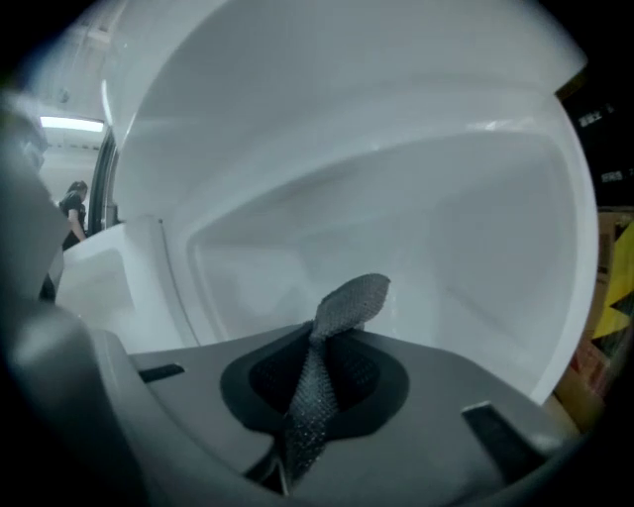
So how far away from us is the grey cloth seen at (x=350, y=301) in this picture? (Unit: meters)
0.094 m
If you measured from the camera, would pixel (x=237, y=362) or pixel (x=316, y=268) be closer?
pixel (x=237, y=362)
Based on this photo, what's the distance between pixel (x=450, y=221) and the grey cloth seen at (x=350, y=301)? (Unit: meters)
0.196 m
